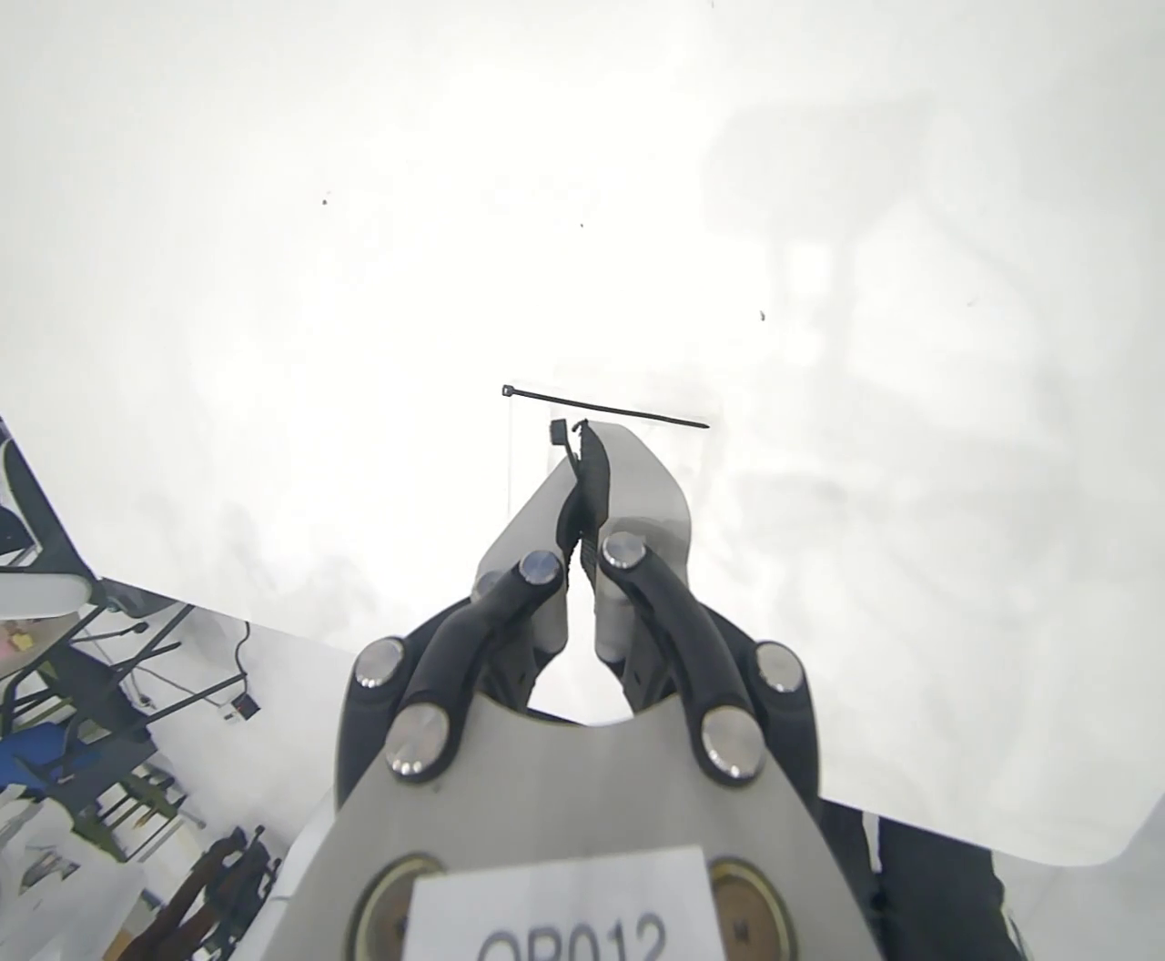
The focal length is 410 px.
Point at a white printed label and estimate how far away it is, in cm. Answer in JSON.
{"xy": [644, 905], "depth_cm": 5.5}
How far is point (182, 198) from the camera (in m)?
0.258
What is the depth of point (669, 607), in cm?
6.9
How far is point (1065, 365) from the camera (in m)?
0.148
